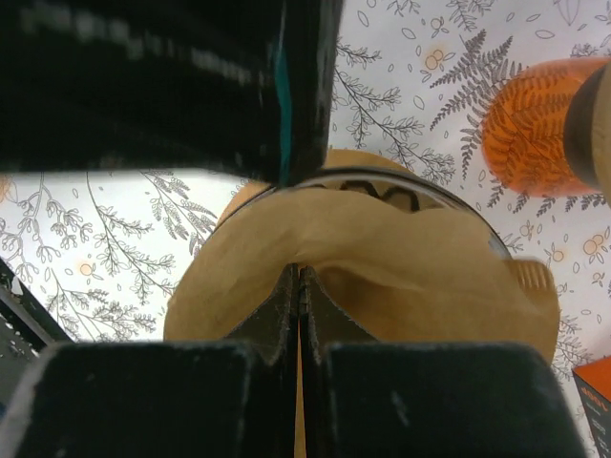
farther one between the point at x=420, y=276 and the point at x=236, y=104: the point at x=420, y=276
